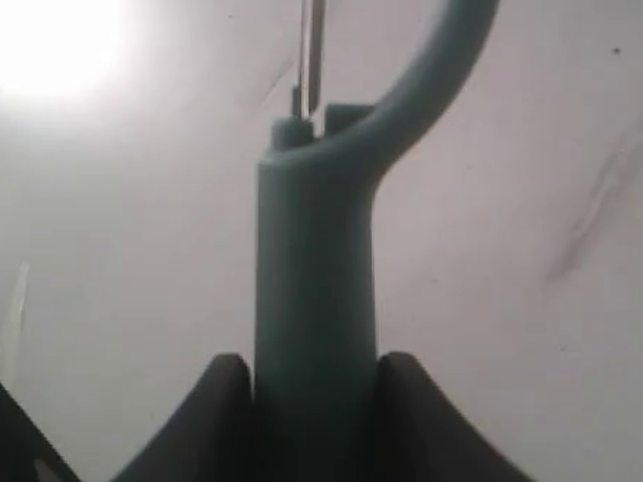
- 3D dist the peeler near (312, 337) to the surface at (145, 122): 35 cm
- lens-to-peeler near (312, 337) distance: 10 cm
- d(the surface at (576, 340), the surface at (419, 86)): 18 cm
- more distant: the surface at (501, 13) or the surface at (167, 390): the surface at (167, 390)
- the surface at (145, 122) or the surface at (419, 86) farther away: the surface at (145, 122)
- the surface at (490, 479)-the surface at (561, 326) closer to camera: the surface at (490, 479)
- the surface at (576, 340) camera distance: 26 cm
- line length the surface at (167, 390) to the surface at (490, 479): 30 cm
